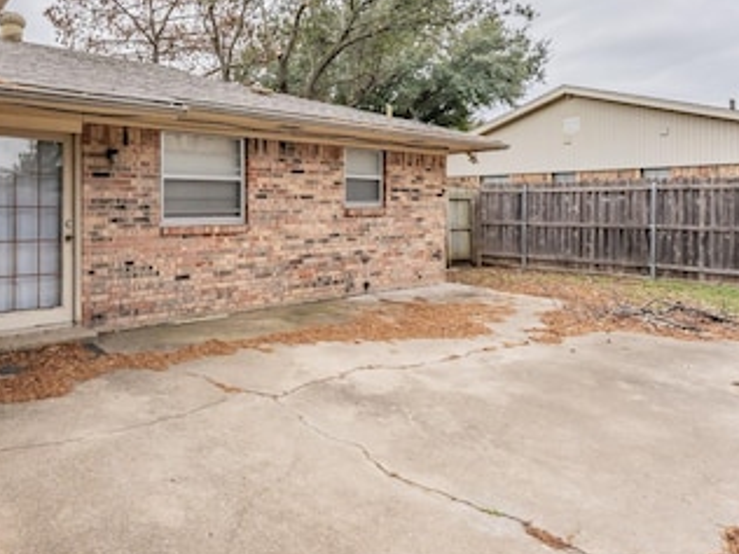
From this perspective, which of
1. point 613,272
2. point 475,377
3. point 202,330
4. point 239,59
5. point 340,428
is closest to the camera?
point 340,428

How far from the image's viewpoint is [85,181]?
5.94 meters

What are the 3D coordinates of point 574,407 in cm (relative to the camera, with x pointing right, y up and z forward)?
(142, -92, 498)

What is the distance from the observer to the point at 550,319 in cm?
833

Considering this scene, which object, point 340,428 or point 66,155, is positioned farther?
point 66,155

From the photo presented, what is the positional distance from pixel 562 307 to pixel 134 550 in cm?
750

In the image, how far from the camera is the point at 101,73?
676cm

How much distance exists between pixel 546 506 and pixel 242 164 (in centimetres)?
556

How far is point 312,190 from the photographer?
859cm

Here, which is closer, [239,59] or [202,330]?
[202,330]

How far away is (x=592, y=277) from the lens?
41.2ft

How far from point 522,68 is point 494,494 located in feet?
61.4

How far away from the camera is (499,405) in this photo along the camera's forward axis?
489 centimetres

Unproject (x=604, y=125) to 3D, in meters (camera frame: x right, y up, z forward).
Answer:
(5.96, 4.14, 17.14)

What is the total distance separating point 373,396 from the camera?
486 centimetres

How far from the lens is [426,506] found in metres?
3.32

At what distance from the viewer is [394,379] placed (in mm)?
5308

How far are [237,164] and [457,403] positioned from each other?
4354 millimetres

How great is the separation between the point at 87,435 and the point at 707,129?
1617cm

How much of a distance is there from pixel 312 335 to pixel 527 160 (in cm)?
1364

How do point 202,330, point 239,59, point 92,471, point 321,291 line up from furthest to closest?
point 239,59, point 321,291, point 202,330, point 92,471

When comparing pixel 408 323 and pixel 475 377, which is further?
pixel 408 323

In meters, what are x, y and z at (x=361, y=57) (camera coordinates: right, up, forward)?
(-0.36, 6.98, 18.59)
